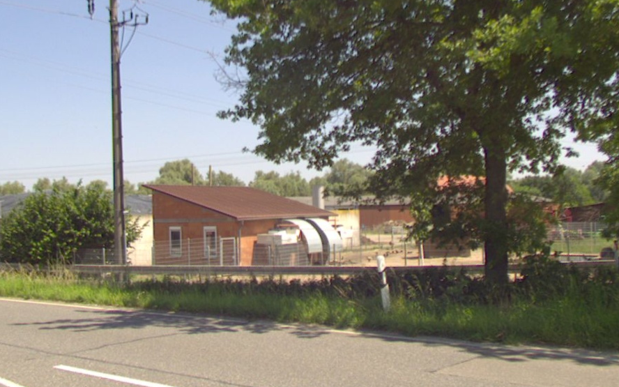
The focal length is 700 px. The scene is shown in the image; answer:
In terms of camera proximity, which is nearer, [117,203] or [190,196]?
[117,203]

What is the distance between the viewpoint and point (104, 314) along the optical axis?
12058mm

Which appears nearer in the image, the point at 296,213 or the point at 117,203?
the point at 117,203

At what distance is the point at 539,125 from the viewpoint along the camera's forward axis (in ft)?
42.3

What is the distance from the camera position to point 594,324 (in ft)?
29.4

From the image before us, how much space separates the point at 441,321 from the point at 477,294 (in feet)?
8.33

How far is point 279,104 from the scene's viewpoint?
16.3 m

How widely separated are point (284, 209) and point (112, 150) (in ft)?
57.2

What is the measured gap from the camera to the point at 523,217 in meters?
15.5

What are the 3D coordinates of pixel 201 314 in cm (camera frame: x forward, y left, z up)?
(1198, 190, -206)

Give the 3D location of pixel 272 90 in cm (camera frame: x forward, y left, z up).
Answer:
(1329, 73, 189)

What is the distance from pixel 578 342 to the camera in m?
8.75

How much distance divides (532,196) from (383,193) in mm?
3073

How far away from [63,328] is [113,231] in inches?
758

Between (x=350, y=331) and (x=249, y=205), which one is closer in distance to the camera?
(x=350, y=331)

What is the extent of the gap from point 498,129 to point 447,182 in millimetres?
2290

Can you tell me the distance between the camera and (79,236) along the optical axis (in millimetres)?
28922

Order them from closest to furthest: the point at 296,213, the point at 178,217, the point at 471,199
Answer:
1. the point at 471,199
2. the point at 178,217
3. the point at 296,213

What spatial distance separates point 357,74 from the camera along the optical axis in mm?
15173

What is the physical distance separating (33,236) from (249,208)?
582 inches

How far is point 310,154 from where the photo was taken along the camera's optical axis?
61.4 feet

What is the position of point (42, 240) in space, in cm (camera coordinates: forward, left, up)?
(2952, 1176, -201)

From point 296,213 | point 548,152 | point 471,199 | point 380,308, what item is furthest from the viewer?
point 296,213
